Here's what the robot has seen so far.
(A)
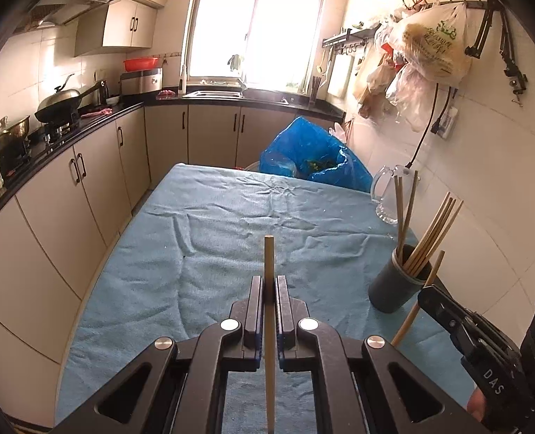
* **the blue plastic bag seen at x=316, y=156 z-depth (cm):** 86.4
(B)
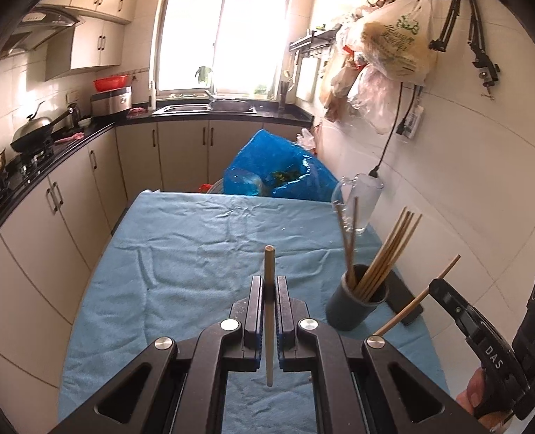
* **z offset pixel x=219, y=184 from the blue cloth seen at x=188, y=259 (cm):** 50.7
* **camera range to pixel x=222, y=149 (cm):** 144.0
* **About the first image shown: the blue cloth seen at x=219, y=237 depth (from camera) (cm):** 39.2
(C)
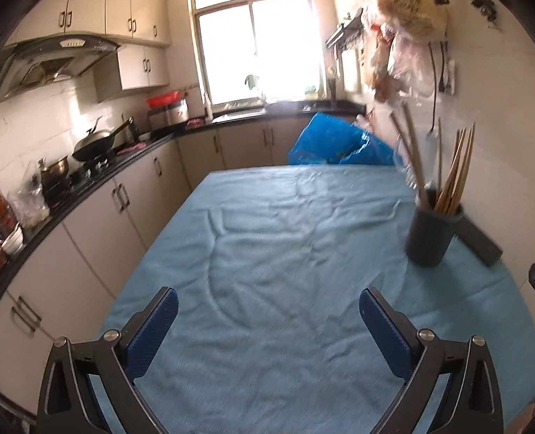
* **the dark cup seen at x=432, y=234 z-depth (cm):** 23.3
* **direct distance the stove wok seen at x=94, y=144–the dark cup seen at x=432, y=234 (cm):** 145.5
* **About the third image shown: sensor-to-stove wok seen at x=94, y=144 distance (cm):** 88.9
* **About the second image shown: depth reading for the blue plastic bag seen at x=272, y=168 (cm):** 87.8
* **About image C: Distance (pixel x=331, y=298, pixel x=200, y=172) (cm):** 161.7
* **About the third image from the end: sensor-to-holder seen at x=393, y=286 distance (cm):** 28.1
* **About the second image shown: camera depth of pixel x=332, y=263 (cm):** 46.2
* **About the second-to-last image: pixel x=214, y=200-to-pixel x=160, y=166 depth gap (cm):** 85.1
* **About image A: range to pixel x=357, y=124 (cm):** 114.7
